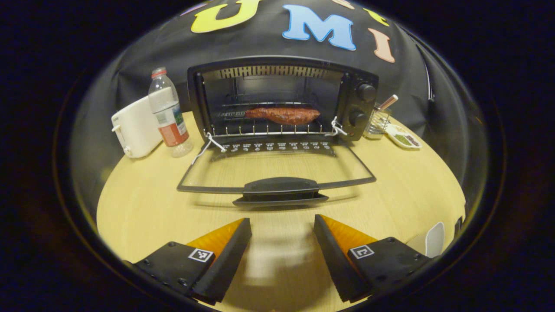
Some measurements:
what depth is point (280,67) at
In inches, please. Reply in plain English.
Point (280,67) lies at roughly 6.8in from the camera.

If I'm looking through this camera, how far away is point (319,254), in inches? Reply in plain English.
Point (319,254) appears at a camera distance of 4.7in.

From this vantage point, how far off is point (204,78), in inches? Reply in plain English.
Point (204,78) appears at a camera distance of 6.8in.

